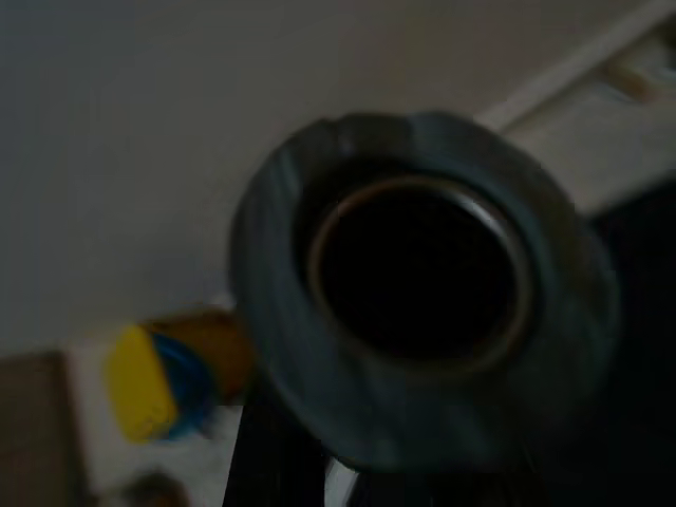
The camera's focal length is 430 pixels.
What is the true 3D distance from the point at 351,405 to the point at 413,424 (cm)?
roughly 1.3 cm
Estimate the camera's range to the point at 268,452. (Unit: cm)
I'd say 6.5 cm.
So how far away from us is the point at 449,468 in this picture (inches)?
The point at 449,468 sits about 2.5 in away.
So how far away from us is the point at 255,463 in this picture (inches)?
2.5 in or so.
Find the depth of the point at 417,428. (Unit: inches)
3.1 in, roughly.
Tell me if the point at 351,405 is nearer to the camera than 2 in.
No.
